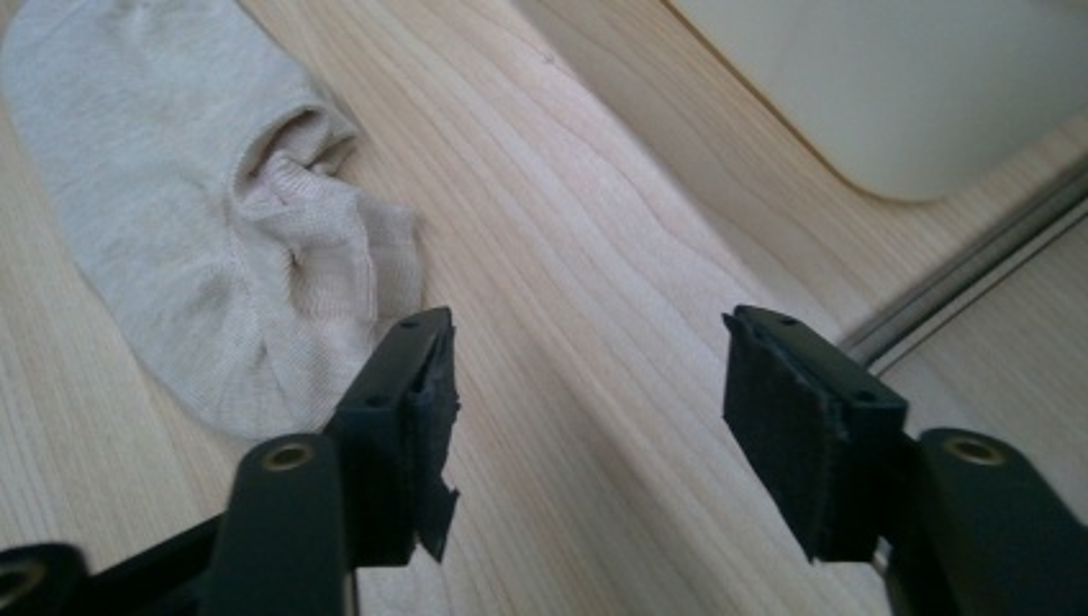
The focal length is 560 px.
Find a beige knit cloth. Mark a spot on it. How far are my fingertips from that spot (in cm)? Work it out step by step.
Where the fingertips would meet: at (587, 340), depth ≈ 11.2 cm
Beige knit cloth: at (247, 260), depth ≈ 16.2 cm
Forward = object depth − fingertip depth = 16.2 − 11.2 = 5.0 cm
Right of the fingertips ≈ -9.5 cm
Down from the fingertips ≈ -2.0 cm
Distance = √(forward² + right² + down²) = √(5.0² + (-9.5)² + (-2.0)²) = 10.9 cm
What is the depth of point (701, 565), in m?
0.133
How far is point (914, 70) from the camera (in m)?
0.123
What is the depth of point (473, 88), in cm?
18.0
